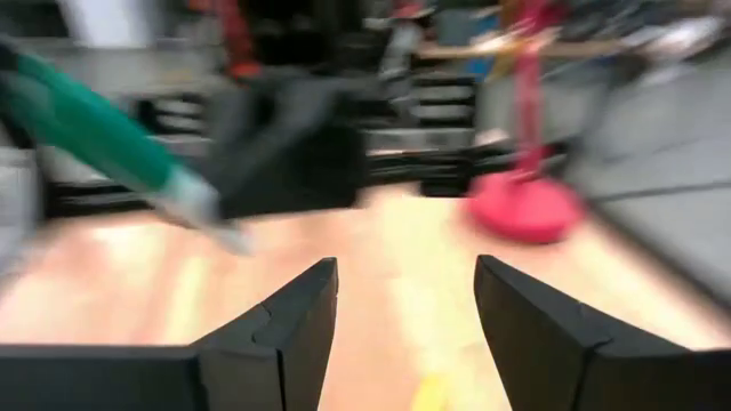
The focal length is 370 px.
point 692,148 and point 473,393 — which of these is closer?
point 473,393

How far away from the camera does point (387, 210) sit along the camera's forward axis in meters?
0.519

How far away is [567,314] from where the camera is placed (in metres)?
0.069

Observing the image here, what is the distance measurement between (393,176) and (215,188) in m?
0.474

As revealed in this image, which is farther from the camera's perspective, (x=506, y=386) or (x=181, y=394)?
(x=506, y=386)

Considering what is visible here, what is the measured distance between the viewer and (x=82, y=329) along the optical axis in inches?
13.71

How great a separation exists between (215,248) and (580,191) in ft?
1.656

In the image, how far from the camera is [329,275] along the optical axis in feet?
0.297

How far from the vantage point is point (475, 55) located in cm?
204.1

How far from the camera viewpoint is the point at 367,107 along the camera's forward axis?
0.164m

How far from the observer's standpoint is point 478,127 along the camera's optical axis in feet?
0.566

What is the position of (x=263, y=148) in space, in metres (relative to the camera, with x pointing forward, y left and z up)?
(0.136, 0.038, 0.021)

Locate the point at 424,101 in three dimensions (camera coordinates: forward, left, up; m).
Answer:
(0.175, -0.027, 0.050)

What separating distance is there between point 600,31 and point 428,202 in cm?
243.0

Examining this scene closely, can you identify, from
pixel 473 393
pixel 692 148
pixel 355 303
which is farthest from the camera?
pixel 692 148

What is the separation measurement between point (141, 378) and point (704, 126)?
4098 mm

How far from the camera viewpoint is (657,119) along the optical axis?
3.119 meters

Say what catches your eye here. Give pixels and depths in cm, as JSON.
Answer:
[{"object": "held marker", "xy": [98, 130], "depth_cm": 7.9}]
